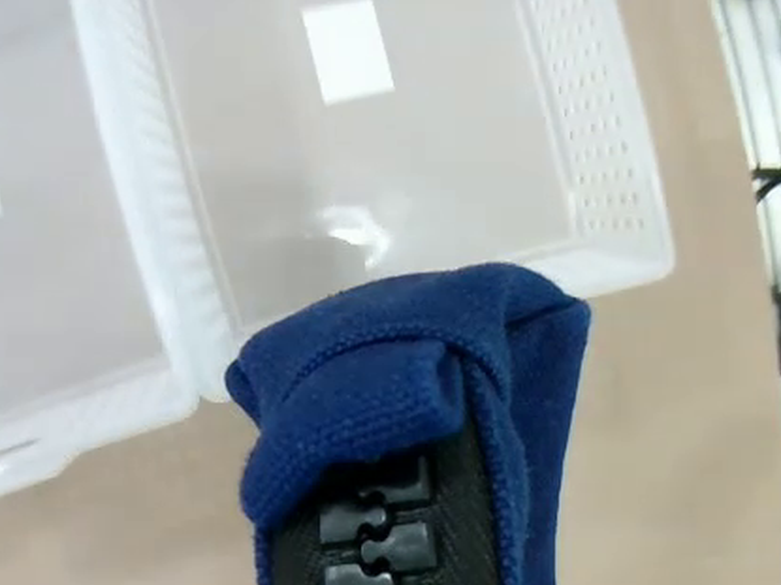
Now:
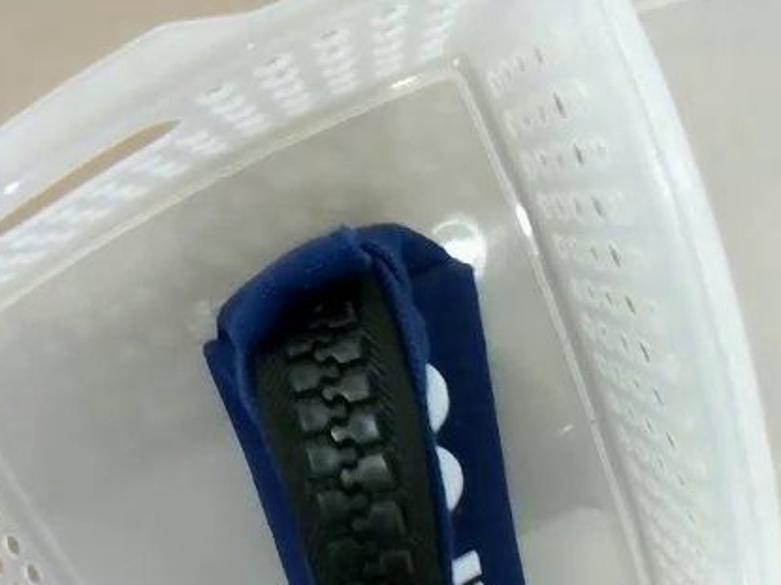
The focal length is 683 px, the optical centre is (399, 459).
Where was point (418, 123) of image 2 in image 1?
out of view
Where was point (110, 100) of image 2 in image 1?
out of view
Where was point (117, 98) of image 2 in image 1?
out of view
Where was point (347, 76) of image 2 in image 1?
out of view
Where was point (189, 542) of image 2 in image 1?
out of view
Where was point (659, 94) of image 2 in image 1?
out of view
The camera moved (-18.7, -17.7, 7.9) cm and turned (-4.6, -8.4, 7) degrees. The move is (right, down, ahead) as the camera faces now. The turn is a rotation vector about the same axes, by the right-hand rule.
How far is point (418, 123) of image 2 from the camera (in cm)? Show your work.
Match in image 1: out of view, so can't triangulate
Estimated depth: about 17.1 cm
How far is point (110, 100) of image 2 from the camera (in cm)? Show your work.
Match in image 1: out of view, so can't triangulate
Estimated depth: about 10.1 cm
